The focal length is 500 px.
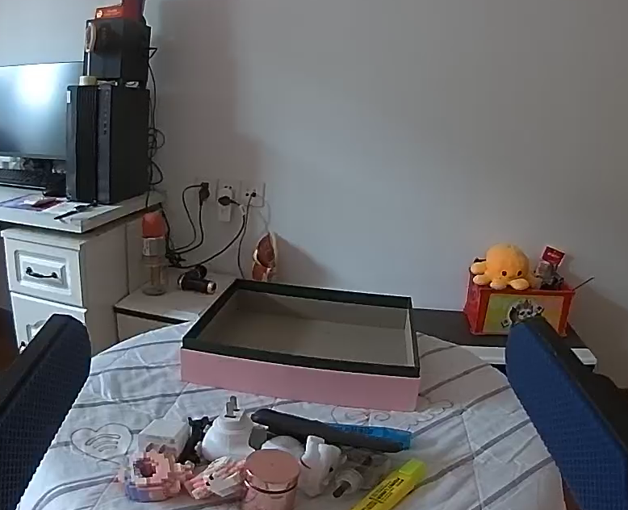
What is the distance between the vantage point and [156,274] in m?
1.532

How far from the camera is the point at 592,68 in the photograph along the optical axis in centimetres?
143.4

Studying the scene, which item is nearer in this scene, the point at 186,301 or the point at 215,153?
the point at 186,301

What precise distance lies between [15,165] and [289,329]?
1620mm

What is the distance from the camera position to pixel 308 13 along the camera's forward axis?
59.89 inches

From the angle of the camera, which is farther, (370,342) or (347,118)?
(347,118)

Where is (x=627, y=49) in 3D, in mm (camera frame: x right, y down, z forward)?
(1125, -675, 1396)

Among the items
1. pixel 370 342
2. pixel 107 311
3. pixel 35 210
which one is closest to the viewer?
pixel 370 342

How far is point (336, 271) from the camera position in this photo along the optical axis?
1.717 m

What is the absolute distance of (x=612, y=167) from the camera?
4.934 feet

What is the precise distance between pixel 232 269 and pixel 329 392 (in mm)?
1239

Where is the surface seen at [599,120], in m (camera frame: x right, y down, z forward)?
(0.993, -0.426, 1.473)

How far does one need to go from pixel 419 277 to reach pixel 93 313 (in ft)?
3.460

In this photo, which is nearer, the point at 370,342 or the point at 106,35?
the point at 370,342

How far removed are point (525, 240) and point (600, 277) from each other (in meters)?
0.345

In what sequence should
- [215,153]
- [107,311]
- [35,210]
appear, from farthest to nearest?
[215,153] → [107,311] → [35,210]

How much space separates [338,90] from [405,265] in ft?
2.054

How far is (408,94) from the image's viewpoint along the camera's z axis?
154.4cm

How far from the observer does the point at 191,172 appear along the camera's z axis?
1702 mm

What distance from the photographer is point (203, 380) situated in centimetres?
58.0

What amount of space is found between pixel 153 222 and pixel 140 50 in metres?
0.577

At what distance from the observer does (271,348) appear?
684mm

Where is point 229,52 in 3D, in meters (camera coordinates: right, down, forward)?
(-0.288, -0.689, 1.586)
